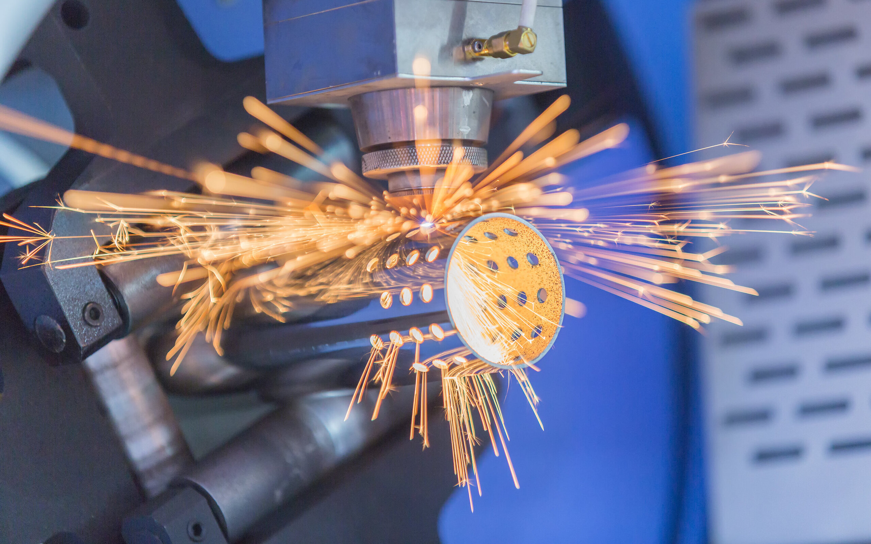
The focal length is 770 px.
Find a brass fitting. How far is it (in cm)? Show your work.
Location: (502, 44)
Edges: (463, 50), (537, 37)
Apparent size = sqrt((537 - 463)**2 + (50 - 37)**2) = 75 px
True size ~ 2.4 cm
Distance = focal length * true size / apparent size = 770 * 2.4 / 75 = 24.6 cm
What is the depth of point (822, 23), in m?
0.45
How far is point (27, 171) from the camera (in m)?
0.36
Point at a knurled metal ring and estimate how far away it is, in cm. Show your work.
Location: (419, 158)
Edges: (363, 163), (486, 153)
Apparent size = sqrt((486 - 363)**2 + (163 - 153)**2) = 123 px
True size ~ 4.3 cm
Distance = focal length * true size / apparent size = 770 * 4.3 / 123 = 26.9 cm
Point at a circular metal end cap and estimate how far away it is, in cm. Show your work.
Location: (504, 290)
Edges: (490, 213), (518, 367)
Apparent size = sqrt((518 - 490)**2 + (367 - 213)**2) = 157 px
True size ~ 5.8 cm
Distance = focal length * true size / apparent size = 770 * 5.8 / 157 = 28.4 cm
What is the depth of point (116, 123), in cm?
34.6
